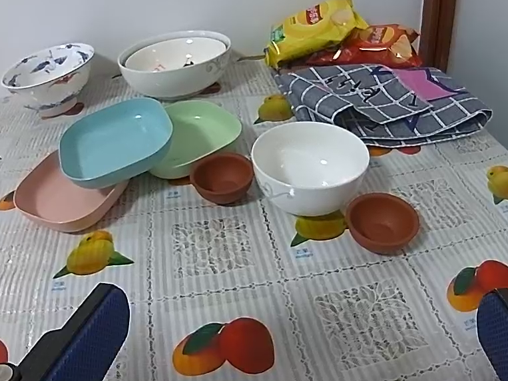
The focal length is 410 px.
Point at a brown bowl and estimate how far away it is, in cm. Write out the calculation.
Location: (382, 221)
Edges: (347, 223), (419, 223)
Span in the image = 419 - 347 = 72 px
Physical span ≈ 7.1 cm
Distance = focal length * physical span / span in the image = 410 * 7.1 / 72 = 40.4 cm
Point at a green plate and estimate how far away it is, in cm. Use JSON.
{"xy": [204, 128], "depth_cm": 56.5}
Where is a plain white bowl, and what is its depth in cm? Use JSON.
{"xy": [312, 166], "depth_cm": 46.7}
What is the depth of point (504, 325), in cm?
9.1
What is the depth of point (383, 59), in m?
0.669
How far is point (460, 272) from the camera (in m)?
0.371
